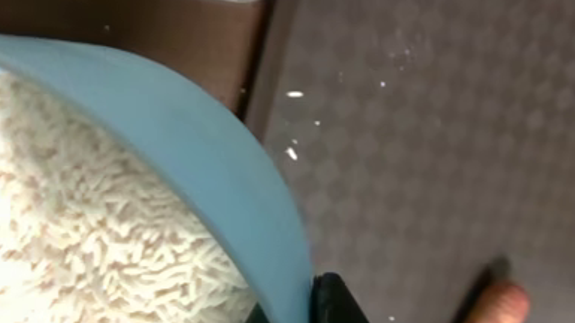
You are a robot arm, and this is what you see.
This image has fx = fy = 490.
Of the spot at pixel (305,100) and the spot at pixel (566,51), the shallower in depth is the spot at pixel (305,100).
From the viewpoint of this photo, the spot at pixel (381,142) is 10.0 inches away.
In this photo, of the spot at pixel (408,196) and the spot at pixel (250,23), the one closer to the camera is the spot at pixel (250,23).
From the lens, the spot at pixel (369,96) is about 9.7 inches away.
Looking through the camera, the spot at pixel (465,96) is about 10.4 inches away.
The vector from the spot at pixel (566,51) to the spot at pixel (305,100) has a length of 6.6 inches.
